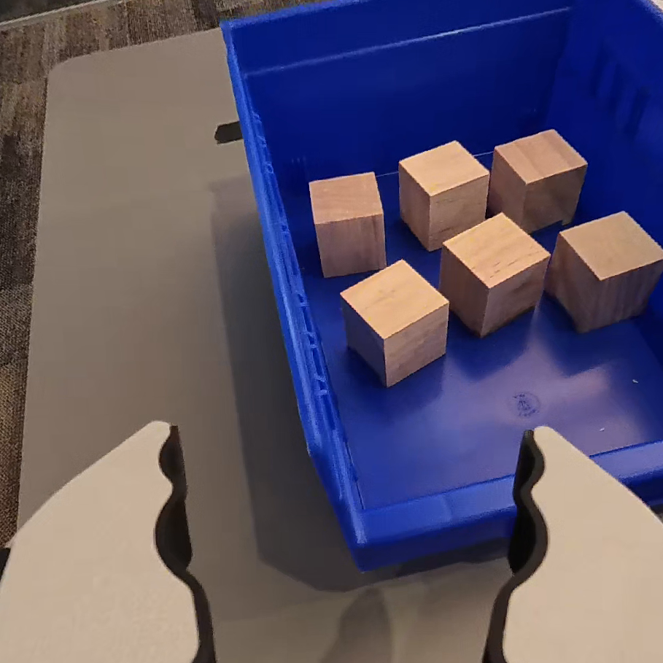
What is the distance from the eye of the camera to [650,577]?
78mm

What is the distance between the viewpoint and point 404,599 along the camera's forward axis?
0.23 metres

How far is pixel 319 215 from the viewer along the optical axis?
345mm

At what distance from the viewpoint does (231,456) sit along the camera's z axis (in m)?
0.29

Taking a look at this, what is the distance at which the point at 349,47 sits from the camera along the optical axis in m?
0.38

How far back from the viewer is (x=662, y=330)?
0.31 metres

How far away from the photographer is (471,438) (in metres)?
0.28
